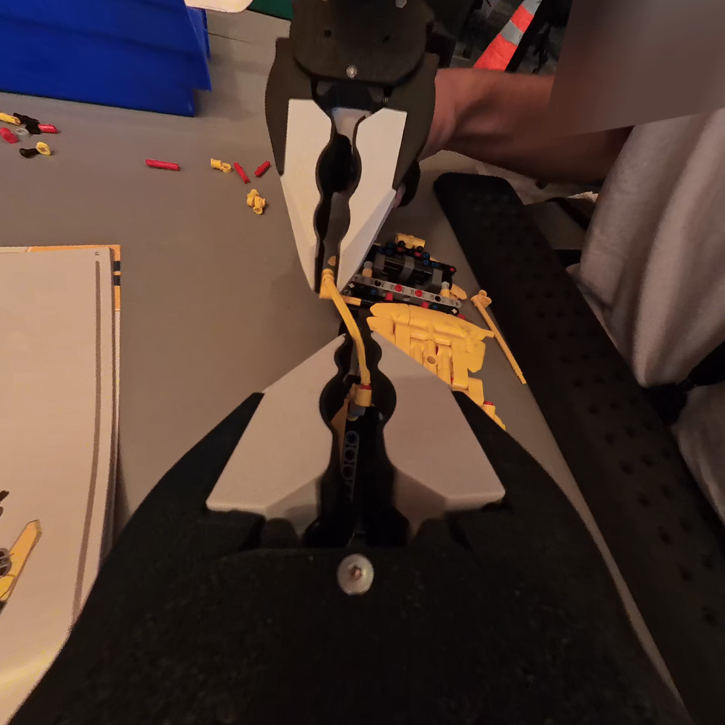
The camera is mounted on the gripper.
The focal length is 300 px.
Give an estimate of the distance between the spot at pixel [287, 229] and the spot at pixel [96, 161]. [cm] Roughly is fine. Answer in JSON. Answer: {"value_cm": 16}
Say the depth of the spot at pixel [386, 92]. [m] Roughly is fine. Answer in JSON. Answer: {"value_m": 0.17}
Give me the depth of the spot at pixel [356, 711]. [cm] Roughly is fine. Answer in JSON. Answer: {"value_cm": 4}
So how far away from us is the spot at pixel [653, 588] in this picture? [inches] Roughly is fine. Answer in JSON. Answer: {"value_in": 7}
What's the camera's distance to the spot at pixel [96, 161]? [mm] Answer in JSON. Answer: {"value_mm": 244}
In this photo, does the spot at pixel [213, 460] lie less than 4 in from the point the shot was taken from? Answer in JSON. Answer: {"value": true}
